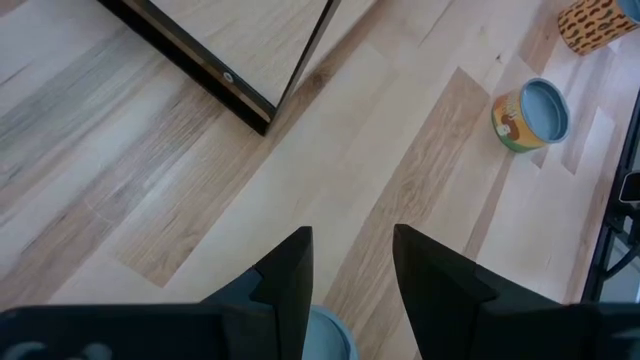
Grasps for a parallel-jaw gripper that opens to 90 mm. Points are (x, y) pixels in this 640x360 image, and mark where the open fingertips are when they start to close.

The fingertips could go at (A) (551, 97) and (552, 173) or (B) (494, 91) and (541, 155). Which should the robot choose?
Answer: B

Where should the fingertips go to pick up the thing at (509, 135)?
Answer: [[504, 81], [539, 159]]

